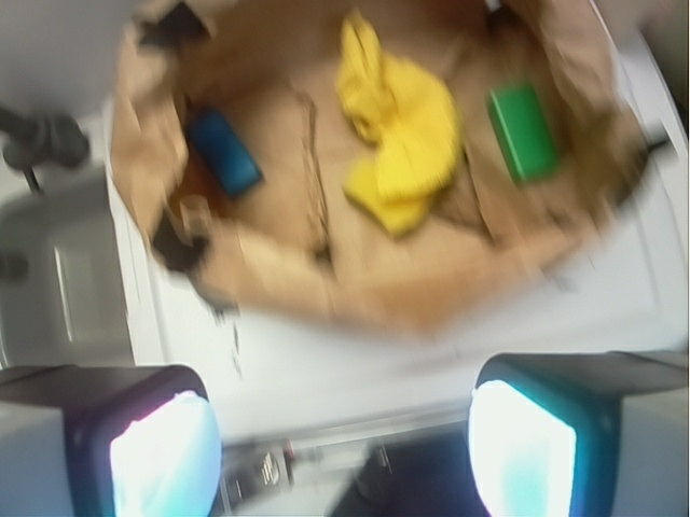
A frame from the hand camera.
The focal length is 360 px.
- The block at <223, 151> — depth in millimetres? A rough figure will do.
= 258
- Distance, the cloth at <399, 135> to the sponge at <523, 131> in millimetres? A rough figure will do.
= 82
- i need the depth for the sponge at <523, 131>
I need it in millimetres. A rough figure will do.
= 229
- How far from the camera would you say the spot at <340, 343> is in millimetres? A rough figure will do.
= 255
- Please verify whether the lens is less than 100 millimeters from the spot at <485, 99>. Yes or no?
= no
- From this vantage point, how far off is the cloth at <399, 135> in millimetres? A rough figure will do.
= 243
